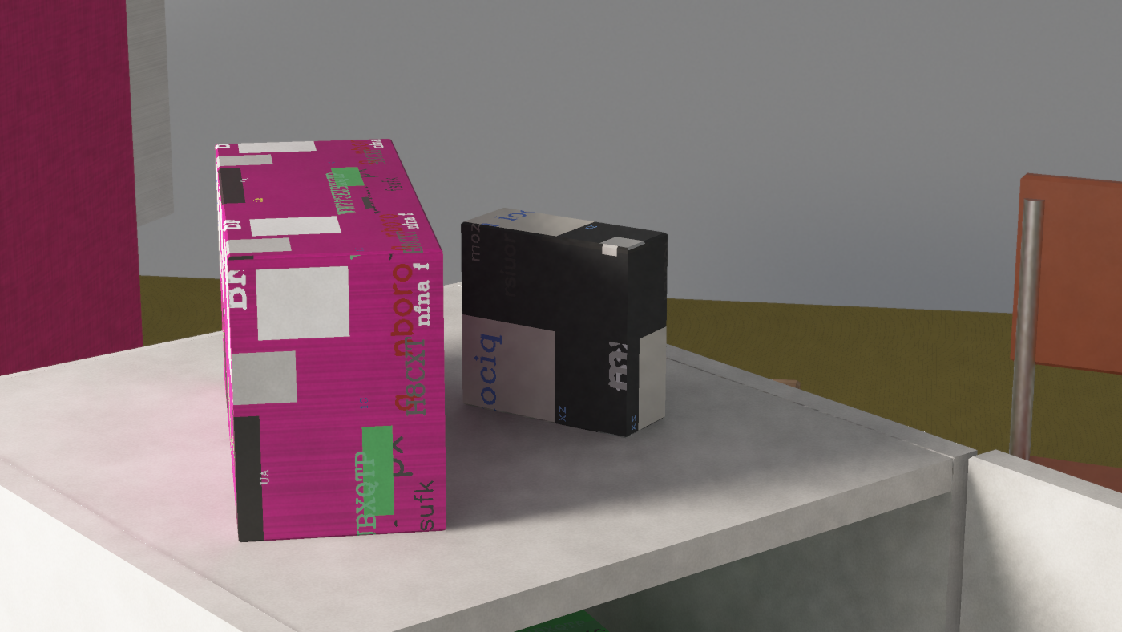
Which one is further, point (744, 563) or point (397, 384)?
point (744, 563)

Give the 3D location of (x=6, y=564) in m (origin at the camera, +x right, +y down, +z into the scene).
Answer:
(-0.191, 0.085, 0.807)

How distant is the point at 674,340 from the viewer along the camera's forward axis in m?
5.309

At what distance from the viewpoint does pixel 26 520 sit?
0.787m

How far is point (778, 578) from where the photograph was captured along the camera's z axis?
2.994 ft

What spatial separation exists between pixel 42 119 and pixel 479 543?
1.656 metres

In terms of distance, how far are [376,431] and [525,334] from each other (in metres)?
0.127

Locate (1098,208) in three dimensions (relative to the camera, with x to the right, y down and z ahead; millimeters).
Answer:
(699, -140, 3050)

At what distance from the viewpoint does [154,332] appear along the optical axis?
536.3 cm

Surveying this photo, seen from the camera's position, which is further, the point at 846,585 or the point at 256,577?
the point at 846,585

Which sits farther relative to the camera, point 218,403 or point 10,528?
point 218,403

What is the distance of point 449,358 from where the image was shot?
0.943 metres

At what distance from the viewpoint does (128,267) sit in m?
2.585

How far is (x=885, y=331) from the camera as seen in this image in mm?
5380

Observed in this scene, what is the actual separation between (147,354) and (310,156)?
13.4cm

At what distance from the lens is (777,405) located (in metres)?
0.885

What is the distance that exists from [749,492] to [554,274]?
11.3cm
